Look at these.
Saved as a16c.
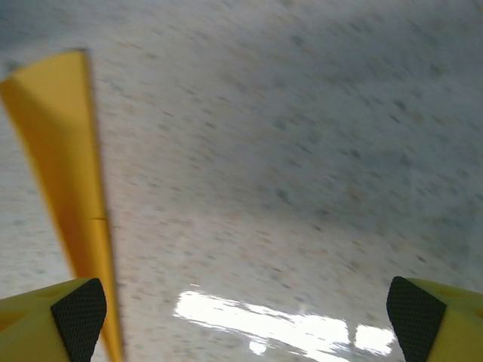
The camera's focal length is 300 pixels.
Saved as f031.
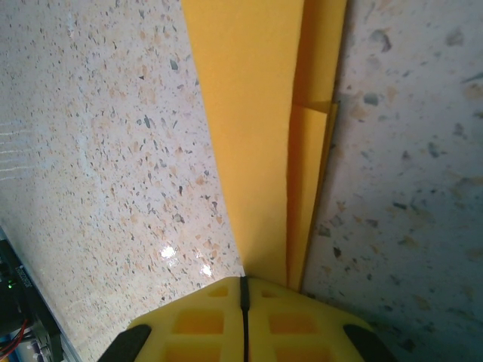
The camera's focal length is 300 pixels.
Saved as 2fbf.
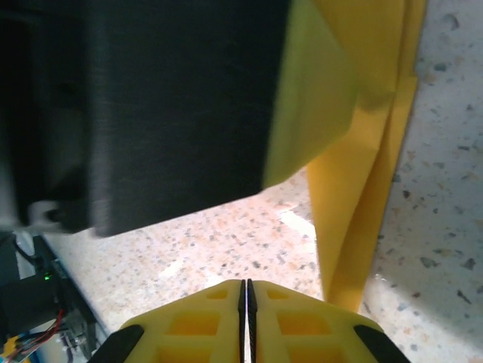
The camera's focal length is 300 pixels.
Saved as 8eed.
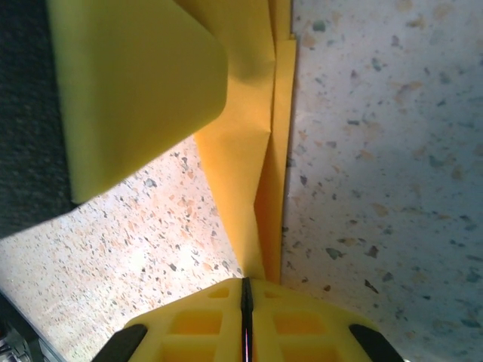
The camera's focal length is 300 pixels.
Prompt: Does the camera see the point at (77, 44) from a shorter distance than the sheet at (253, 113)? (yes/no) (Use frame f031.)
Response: no

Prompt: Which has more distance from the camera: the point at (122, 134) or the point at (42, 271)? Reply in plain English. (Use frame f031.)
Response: Of the point at (42, 271) and the point at (122, 134), the one with the larger depth is the point at (42, 271).

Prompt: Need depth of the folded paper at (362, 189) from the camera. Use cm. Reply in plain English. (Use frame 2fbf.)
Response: The camera sees the folded paper at (362, 189) at a depth of 9.5 cm.

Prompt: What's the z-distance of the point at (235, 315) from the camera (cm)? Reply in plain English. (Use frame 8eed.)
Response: Relative to the camera, the point at (235, 315) sits at a depth of 6.6 cm.

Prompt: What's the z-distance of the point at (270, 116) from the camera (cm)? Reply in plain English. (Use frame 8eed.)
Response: From the lens, the point at (270, 116) is about 7.4 cm away.

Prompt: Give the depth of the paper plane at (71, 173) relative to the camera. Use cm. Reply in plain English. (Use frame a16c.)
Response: The paper plane at (71, 173) is at a depth of 18.1 cm.

